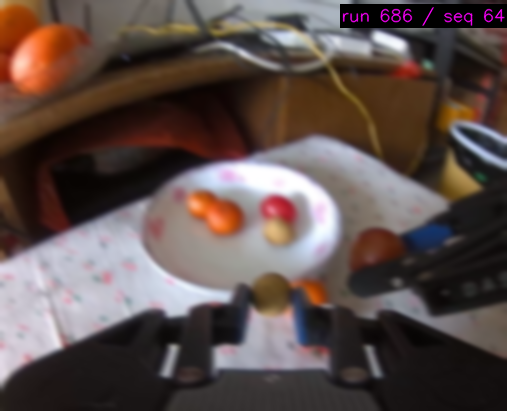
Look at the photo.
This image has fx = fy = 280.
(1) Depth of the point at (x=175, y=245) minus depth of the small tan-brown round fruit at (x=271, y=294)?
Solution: Around 10.6 centimetres.
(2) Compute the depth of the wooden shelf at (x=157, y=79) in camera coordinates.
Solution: Around 26.7 centimetres.
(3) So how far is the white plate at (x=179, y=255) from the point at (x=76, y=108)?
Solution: Around 18.3 centimetres.
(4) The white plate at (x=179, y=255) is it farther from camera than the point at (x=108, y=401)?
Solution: Yes.
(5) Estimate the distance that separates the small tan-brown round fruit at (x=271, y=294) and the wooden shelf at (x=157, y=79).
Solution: Around 25.1 centimetres.
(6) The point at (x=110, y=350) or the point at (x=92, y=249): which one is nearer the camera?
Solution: The point at (x=110, y=350).
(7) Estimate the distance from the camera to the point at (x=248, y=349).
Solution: Around 17.6 centimetres.
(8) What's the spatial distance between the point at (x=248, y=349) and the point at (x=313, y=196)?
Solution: Around 16.3 centimetres.
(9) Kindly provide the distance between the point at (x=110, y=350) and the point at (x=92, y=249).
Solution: Around 21.4 centimetres.
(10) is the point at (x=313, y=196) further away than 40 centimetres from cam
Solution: No.
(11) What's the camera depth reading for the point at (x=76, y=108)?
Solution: Around 22.8 centimetres.
